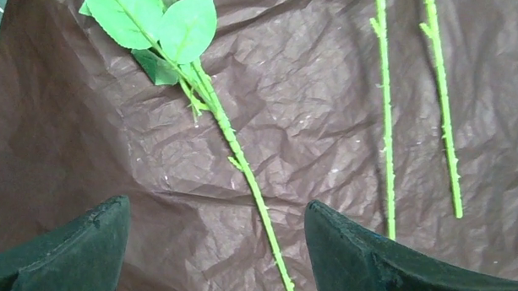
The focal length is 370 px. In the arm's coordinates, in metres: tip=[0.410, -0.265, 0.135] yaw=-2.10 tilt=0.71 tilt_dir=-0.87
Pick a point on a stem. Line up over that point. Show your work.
Stem: at (429, 29)
Going straight down, the gripper lands at: (173, 156)
Gap right in the image ≈ 0.197 m
Gap up in the image ≈ 0.091 m
Image right, in the arm's axes = (cos(yaw), sin(yaw)) = (cos(-2.10), sin(-2.10)) = (-0.505, -0.863)
Image up, in the arm's axes = (-sin(yaw), cos(yaw)) = (0.863, -0.505)
Move = gap right × image right + gap up × image up = 0.197 × (-0.505, -0.863) + 0.091 × (0.863, -0.505) = (-0.021, -0.216) m
New position = tip + move = (0.410, -0.265) + (-0.021, -0.216) = (0.389, -0.481) m
Length of the move = √((-0.021)² + (-0.216)²) = 0.217 m
Lined up before the move (within 0.02 m)? 0.217 ≥ 0.02, so no
